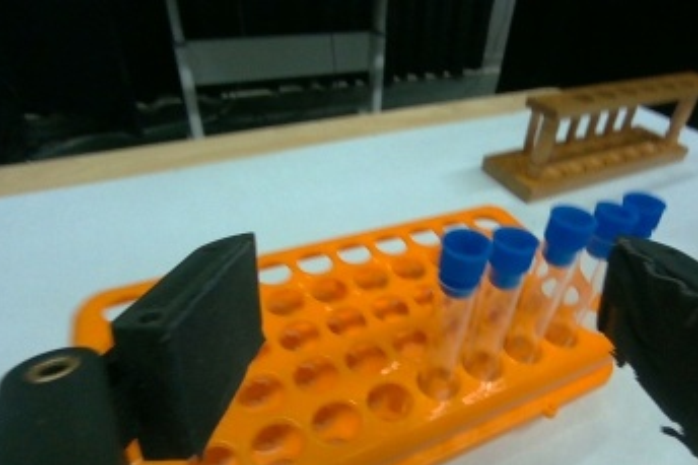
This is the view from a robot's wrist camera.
What's the span of the blue cap seen at (571, 228) along its longest direction (centimetres)?
2 cm.

Confirm or deny: the blue cap seen at (571, 228) is wider than 3 cm.
No.

